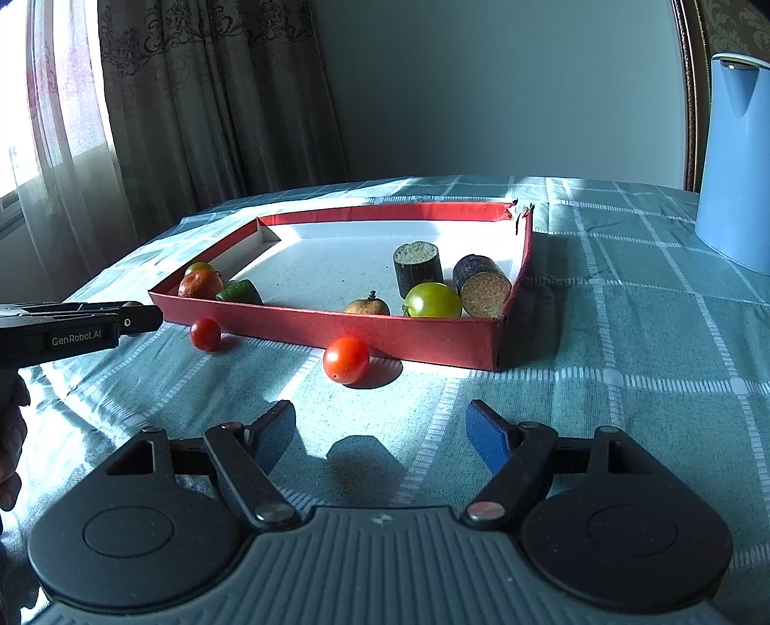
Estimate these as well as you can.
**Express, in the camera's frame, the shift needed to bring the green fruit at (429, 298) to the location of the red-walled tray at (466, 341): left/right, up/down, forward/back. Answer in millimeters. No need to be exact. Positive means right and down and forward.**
17, 24, -24

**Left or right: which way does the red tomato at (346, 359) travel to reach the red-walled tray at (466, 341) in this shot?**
right

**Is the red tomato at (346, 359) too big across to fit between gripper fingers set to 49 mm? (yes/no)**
No.

